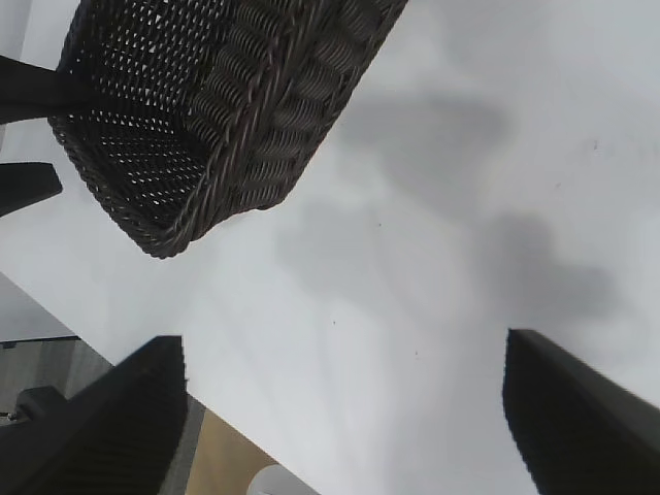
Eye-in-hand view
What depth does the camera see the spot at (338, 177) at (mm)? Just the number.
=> 351
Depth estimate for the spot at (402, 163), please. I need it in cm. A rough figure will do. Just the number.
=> 33
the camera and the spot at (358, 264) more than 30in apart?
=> No.
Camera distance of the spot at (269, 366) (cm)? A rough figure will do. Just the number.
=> 36
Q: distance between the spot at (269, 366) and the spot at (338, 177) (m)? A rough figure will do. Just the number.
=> 0.14
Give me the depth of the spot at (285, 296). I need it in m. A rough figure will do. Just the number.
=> 0.36
